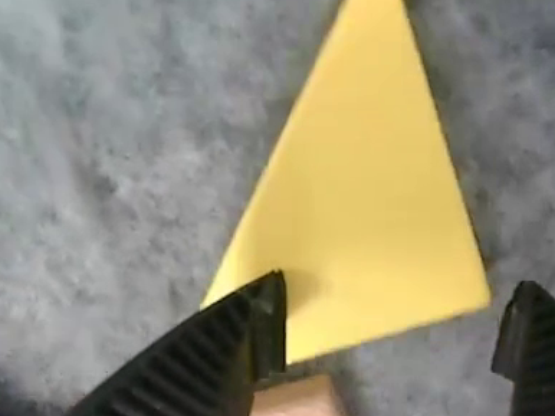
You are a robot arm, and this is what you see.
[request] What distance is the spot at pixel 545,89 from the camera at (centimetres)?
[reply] 11.1 cm.
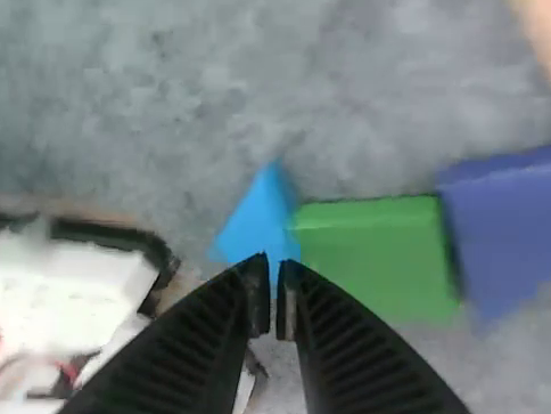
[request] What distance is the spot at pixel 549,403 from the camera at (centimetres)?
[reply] 15.5 cm.
